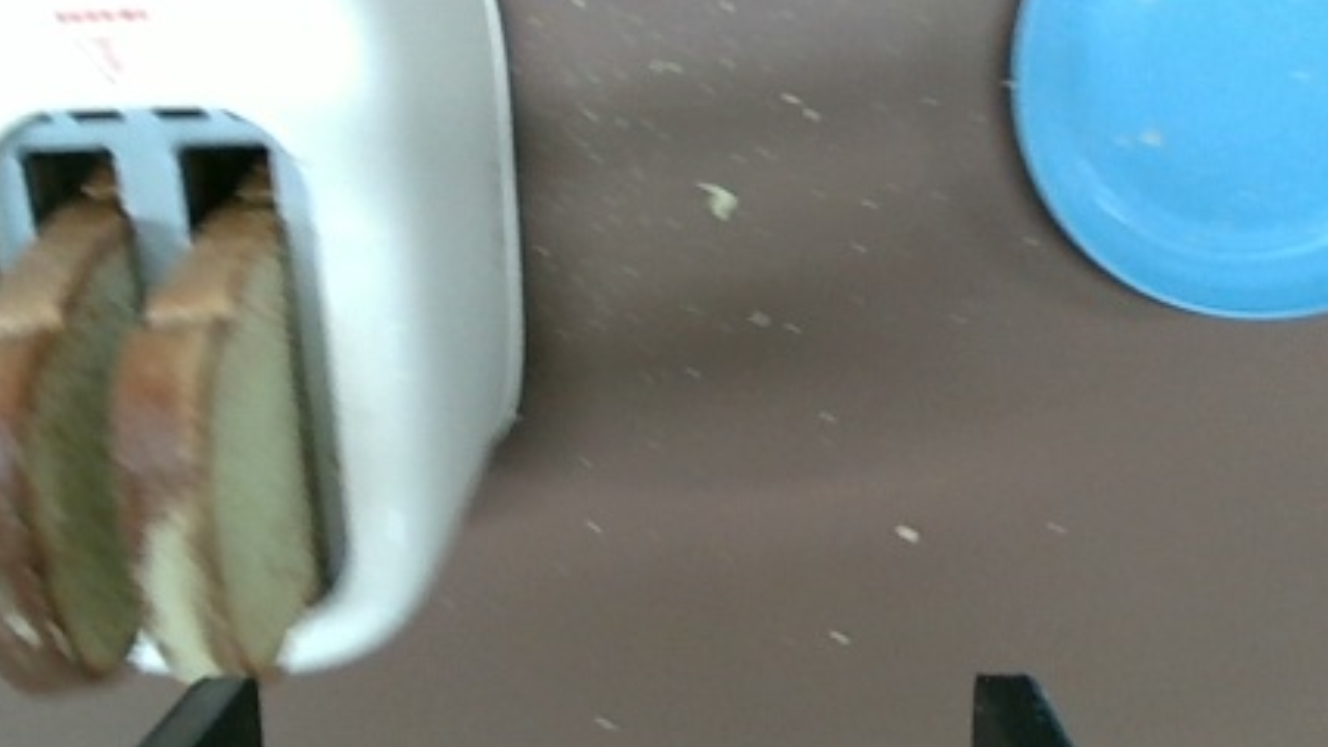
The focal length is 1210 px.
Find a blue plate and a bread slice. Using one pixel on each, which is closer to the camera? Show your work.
Blue plate: at (1298, 38), depth ≈ 44.8 cm
Bread slice: at (20, 465), depth ≈ 25.8 cm
Compare the depths: 25.8 < 44.8
Closer to the camera: bread slice
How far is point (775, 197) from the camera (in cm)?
47.4
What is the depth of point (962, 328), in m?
0.49
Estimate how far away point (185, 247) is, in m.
0.32
